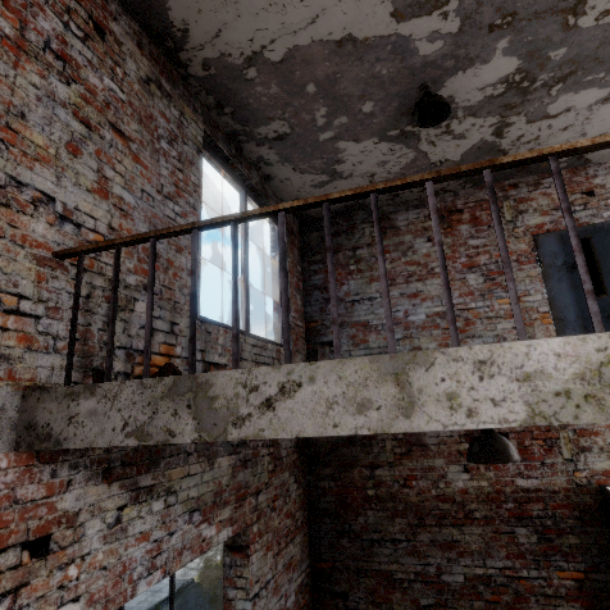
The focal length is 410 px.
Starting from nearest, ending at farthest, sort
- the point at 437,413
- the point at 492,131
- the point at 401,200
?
the point at 437,413 < the point at 492,131 < the point at 401,200

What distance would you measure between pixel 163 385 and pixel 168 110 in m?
3.03

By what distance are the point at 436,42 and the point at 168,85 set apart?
8.79ft

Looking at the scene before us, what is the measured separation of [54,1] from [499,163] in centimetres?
308

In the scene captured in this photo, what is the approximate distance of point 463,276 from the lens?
255 inches

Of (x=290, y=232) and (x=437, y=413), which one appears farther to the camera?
(x=290, y=232)

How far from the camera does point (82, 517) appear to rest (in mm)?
2512

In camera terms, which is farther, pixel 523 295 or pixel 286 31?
pixel 523 295

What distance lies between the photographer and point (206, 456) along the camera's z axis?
150 inches

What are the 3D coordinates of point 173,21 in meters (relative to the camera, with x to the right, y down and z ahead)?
(-1.17, -2.54, 3.57)

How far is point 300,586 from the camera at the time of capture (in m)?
5.52

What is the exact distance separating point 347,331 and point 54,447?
5.20m

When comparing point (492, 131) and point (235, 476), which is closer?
point (235, 476)

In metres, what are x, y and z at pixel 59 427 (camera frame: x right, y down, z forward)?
(-1.22, 0.61, 2.11)

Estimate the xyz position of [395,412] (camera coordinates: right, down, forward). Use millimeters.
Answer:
(355, 414, 1616)

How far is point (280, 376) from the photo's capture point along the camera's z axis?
70.8 inches

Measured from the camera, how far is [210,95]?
4450mm

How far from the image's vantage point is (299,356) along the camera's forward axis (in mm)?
6660

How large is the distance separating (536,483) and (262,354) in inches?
154

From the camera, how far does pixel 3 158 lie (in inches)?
89.1

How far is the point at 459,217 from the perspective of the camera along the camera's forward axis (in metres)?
6.70

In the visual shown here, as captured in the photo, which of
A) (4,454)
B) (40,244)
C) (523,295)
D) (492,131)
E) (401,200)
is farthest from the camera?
(401,200)

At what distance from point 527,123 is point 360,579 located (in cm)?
651
